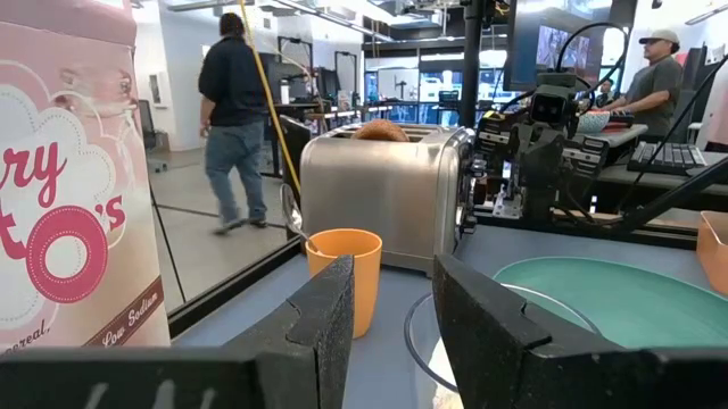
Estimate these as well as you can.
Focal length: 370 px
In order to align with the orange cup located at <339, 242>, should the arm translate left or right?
left
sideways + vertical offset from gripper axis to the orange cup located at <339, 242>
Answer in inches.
left by 1.7in and down by 4.9in
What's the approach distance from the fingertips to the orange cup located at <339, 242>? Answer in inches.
about 11.2in
